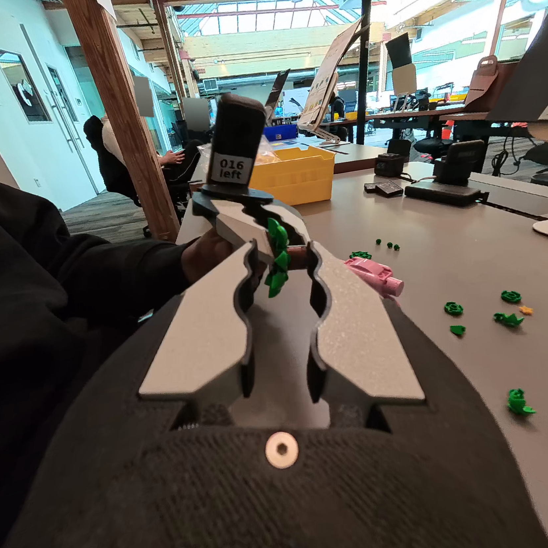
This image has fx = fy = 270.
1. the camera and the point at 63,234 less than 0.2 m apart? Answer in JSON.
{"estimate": false}
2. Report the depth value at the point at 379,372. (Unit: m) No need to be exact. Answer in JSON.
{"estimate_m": 0.07}
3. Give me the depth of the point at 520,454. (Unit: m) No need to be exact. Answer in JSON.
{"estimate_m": 0.15}
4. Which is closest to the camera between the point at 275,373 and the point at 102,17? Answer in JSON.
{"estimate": "point at 275,373"}
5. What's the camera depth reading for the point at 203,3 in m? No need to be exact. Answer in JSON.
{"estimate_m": 4.65}
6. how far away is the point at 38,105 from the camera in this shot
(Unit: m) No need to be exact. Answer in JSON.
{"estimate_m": 3.76}
